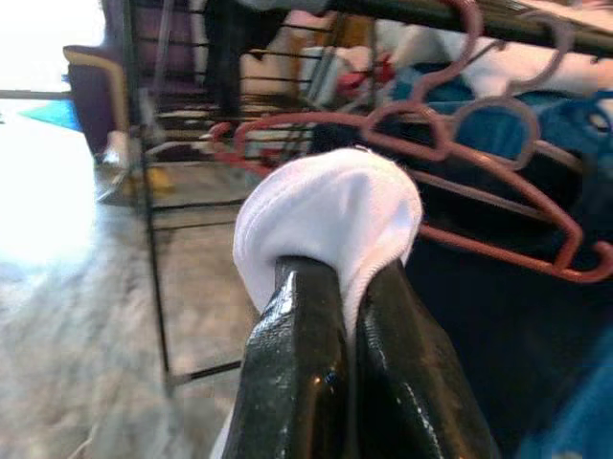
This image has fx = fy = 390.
Prompt: Relative to the camera, is the point at (266,197) nearer than the point at (231,82)? Write 1 for yes and 0 for no.
Response: 1

Prompt: Which object lies further away from the lens, the point at (51,336) or the point at (372,269)?
Response: The point at (51,336) is further away.

Prompt: Tell me how far into the scene the point at (304,262) sits, measured from the camera.
Response: It's 0.077 m away.

